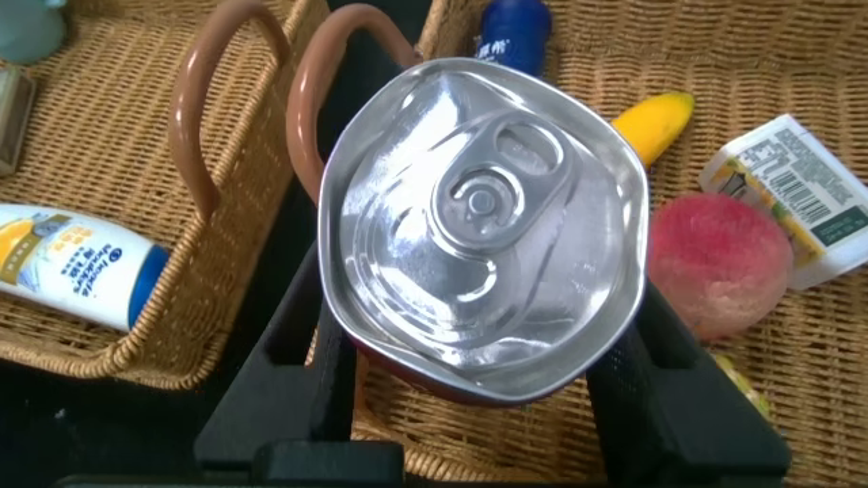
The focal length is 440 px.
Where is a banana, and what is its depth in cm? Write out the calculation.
Location: (651, 121)
Edges: (644, 101), (674, 138)
Size in pixels = √((674 - 644)² + (138 - 101)²) = 48 px
Physical size ≈ 2.9 cm
Distance from the camera = focal length × physical size / size in pixels = 440 × 2.9 / 48 = 26.6 cm
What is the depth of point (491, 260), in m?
0.087
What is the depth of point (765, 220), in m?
0.189
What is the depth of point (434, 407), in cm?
23.7
